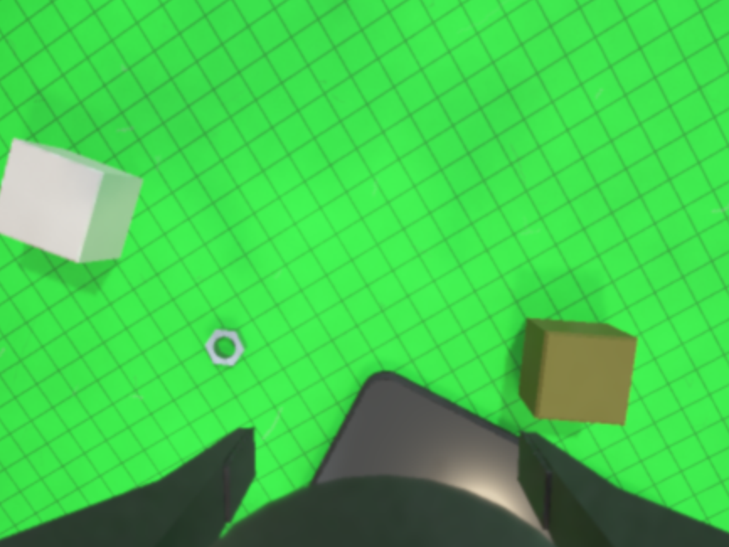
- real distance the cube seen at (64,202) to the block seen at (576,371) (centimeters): 17.5
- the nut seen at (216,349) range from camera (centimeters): 22.3
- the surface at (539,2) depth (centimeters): 21.0
